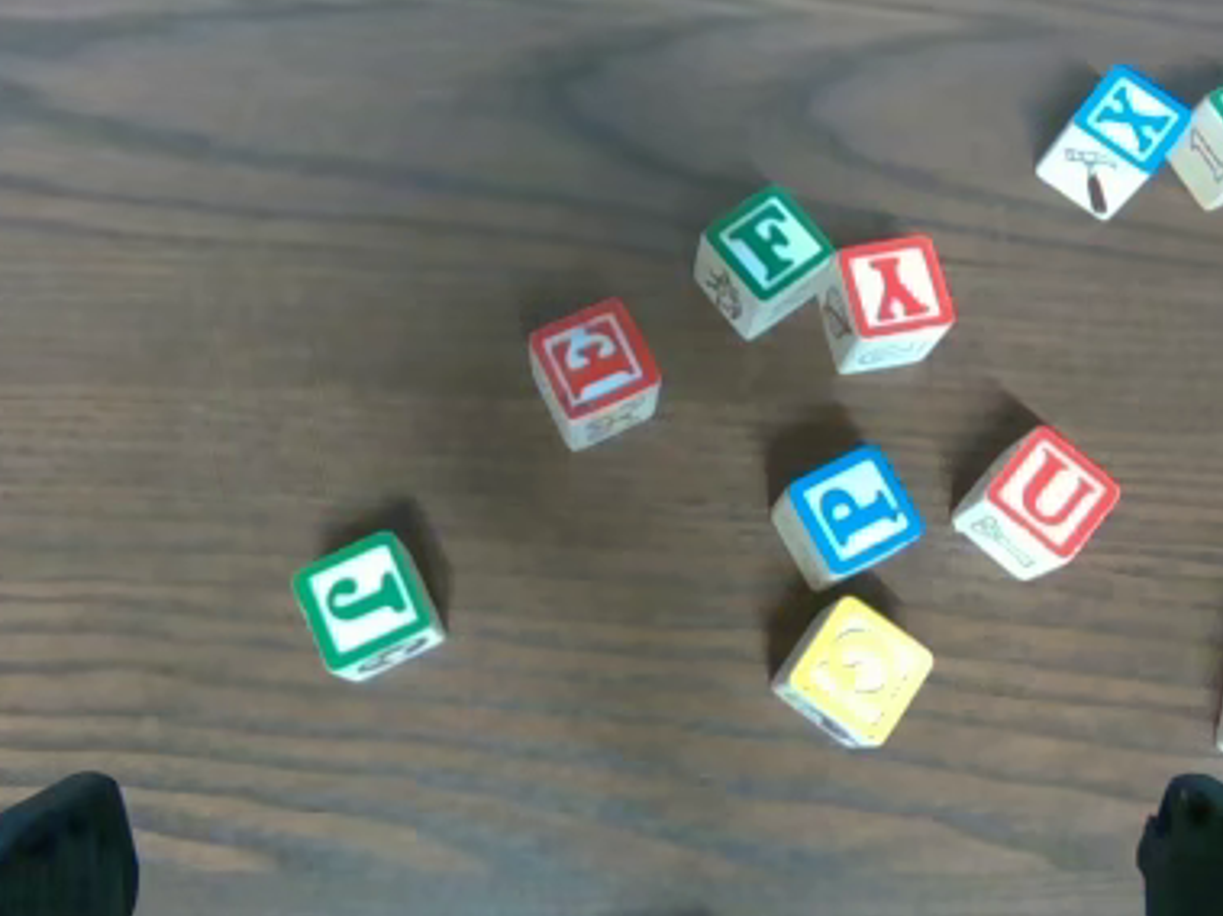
If you were moving the green-edged cube seen at [359, 591] instead, would you move it right or left, as the camera sees it, to put it dead centre?
=> right
If the yellow cube seen at [850, 678] tows the green-edged cube seen at [359, 591] behind it, which way is the pair heading in the image, left or right?
=> right
